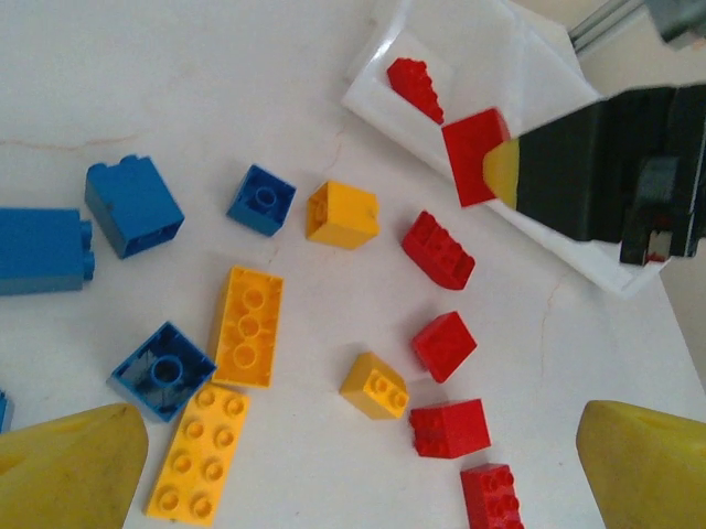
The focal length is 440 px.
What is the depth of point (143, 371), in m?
0.195
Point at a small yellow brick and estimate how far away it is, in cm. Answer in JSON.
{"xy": [375, 386], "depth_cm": 25.4}
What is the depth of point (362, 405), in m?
0.270
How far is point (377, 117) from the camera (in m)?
0.329
